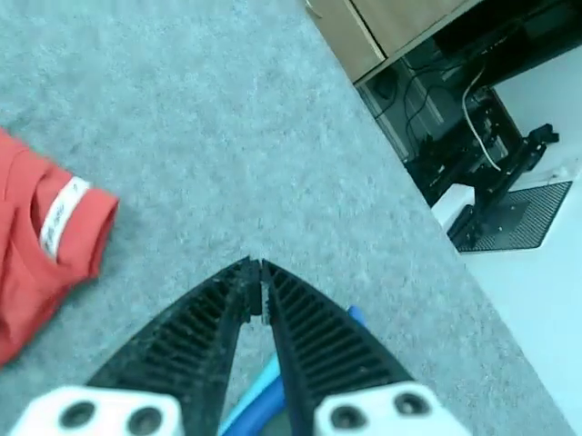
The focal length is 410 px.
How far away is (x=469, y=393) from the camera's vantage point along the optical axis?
1.298 ft

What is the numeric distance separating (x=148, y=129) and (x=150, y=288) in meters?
0.12

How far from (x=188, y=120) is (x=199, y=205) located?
0.07 m

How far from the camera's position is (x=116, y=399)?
74 mm

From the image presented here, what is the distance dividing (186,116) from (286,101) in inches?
3.57

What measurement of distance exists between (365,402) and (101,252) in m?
0.24

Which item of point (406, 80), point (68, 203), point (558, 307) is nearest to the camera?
point (68, 203)

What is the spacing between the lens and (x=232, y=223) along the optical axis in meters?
0.32

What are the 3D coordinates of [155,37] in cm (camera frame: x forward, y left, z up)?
(31.8, 10.0, 13.4)

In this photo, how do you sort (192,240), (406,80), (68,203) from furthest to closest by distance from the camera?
(406,80) → (192,240) → (68,203)

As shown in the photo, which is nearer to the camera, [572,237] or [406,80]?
[572,237]

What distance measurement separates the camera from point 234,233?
31.9 centimetres

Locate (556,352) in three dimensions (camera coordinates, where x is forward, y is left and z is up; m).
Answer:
(0.674, -0.443, -0.230)

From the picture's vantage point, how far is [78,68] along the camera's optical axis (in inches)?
11.47

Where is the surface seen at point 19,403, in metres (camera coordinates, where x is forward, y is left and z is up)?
(0.245, 0.158, -0.114)

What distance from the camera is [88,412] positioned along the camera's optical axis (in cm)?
7.4

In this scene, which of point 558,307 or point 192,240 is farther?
point 558,307

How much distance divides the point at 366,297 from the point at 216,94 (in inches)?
8.44

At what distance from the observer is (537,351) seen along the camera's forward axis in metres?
0.70

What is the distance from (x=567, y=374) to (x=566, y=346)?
53 mm

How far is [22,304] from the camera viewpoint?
0.24 m

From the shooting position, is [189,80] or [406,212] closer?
[189,80]

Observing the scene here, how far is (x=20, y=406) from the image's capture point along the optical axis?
245 mm
